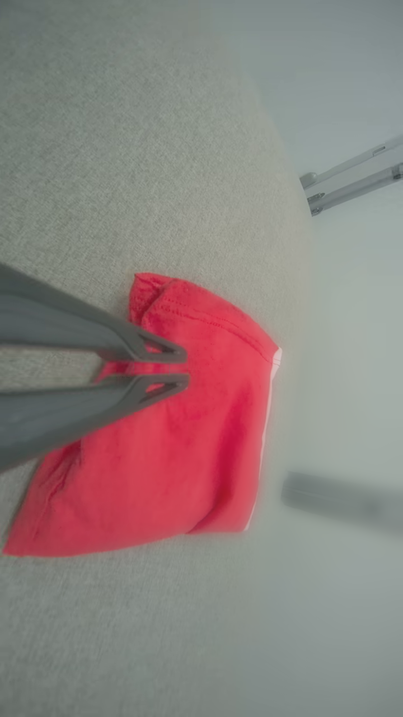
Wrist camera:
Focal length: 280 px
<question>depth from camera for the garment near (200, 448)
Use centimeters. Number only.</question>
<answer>17.7</answer>
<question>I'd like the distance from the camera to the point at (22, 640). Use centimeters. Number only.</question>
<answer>12.6</answer>
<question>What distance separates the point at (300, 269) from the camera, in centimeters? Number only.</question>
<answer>44.8</answer>
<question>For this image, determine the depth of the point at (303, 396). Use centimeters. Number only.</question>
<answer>71.3</answer>
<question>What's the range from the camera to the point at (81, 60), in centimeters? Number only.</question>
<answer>19.5</answer>
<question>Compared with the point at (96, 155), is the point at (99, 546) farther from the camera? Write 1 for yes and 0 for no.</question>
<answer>0</answer>
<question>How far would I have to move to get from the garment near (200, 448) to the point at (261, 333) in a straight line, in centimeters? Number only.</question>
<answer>10.0</answer>
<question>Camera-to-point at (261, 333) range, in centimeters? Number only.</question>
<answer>21.9</answer>
